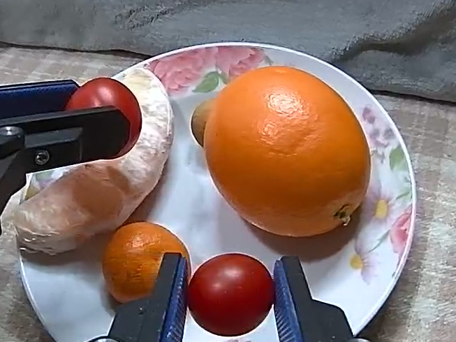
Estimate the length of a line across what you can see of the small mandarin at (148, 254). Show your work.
True size ≈ 3.5 cm
Edges: (103, 275), (180, 240)
Size in the image = √((180 − 103)² + (275 − 240)²) = 85 px
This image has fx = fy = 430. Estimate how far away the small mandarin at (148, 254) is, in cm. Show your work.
Distance from the camera = focal length × true size / size in the image = 430 × 3.5 / 85 = 17.7 cm
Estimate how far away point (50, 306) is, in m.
0.160
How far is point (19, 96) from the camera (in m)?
0.158
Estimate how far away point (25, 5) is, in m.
0.291
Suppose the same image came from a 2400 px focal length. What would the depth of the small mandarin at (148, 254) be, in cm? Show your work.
Distance from the camera = focal length × true size / size in the image = 2400 × 3.5 / 85 = 98.8 cm
